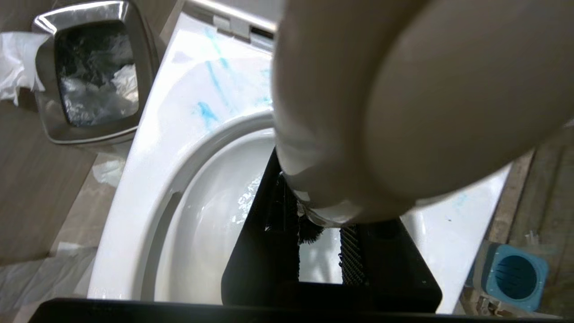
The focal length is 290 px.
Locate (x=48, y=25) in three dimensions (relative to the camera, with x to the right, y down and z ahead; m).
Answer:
(-0.360, -0.200, 0.431)

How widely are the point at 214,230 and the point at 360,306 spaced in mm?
376

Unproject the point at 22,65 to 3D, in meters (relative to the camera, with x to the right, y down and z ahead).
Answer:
(-0.387, -0.136, 0.418)

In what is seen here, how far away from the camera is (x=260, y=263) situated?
0.07m

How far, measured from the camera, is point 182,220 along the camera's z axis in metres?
0.36

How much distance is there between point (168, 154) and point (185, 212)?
0.10 m

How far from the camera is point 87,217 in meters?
0.70

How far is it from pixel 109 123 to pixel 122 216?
0.674 ft

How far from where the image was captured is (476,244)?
0.31 m

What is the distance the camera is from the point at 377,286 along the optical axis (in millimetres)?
72

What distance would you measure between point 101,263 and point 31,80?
31.0 cm

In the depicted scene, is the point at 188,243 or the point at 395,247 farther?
the point at 188,243

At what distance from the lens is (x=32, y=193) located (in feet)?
1.91

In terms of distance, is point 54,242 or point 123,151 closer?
point 123,151

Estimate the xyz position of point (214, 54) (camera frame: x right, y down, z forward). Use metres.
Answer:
(-0.081, -0.115, 0.316)

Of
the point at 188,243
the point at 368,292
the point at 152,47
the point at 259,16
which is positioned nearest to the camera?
the point at 368,292

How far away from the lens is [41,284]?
53.9 centimetres

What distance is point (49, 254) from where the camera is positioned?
2.275 ft

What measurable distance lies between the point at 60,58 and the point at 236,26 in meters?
0.33

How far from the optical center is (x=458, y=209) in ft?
1.01

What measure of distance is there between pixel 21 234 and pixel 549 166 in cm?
118.1

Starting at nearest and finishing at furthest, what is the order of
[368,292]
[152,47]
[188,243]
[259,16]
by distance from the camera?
[368,292]
[259,16]
[188,243]
[152,47]

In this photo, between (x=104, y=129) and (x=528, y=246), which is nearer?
(x=104, y=129)
